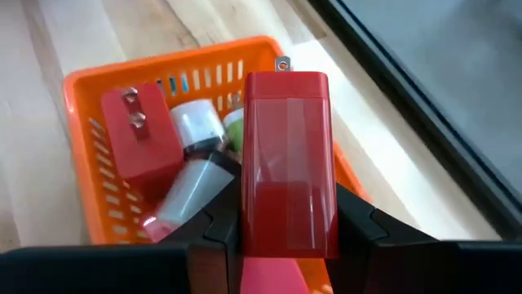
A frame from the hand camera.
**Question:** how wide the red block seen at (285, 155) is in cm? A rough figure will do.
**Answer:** 3 cm

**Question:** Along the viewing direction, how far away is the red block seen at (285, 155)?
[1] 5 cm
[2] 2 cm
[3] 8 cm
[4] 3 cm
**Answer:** 3

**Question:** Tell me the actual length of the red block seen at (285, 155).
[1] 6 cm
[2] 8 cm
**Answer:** 1

